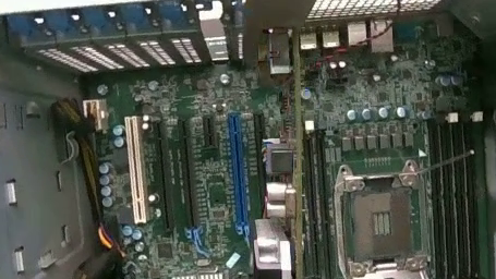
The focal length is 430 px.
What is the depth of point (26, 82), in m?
0.261
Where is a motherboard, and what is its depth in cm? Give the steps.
Pixel: (198, 143)
Edge pixels: (102, 197), (483, 182)
Size in the image = √((483 - 102)² + (197 - 182)²) = 381 px
Actual size ≈ 31.8 cm
Distance = focal length × actual size / size in the image = 430 × 31.8 / 381 = 35.9 cm
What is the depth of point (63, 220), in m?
0.300
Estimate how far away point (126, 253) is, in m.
0.356
